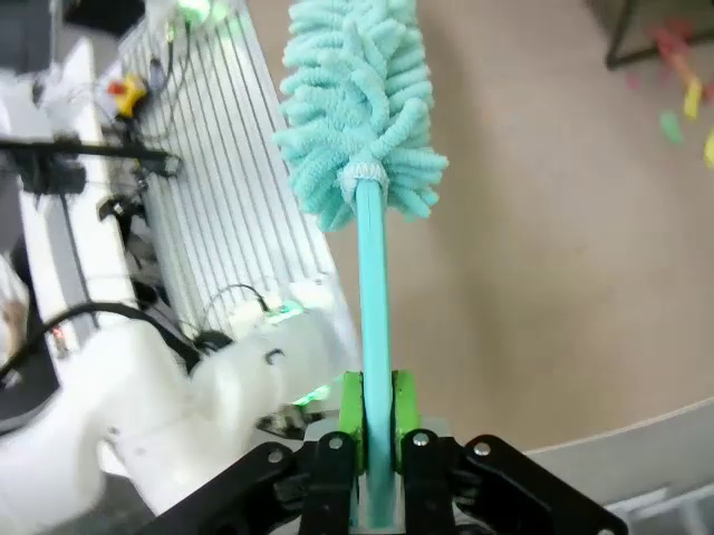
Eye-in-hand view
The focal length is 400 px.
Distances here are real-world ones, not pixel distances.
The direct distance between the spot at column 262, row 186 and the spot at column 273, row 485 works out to 26 inches.
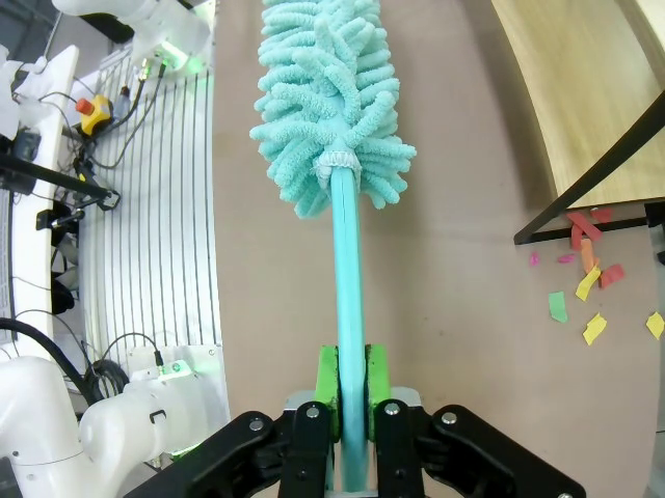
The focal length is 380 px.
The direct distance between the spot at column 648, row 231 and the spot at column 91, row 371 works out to 42 inches.
